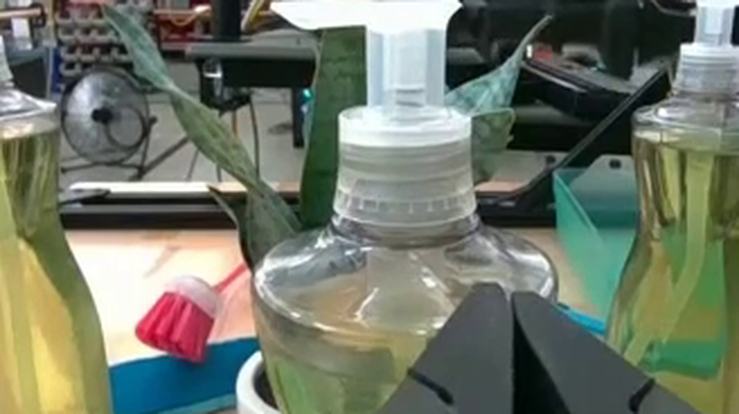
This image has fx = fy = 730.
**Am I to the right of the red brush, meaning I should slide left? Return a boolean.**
true

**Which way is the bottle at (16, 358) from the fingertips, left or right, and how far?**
20.4 centimeters left, more or less.

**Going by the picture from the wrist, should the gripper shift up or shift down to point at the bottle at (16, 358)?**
The answer is down.

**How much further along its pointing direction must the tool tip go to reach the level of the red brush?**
Approximately 30.2 centimeters.

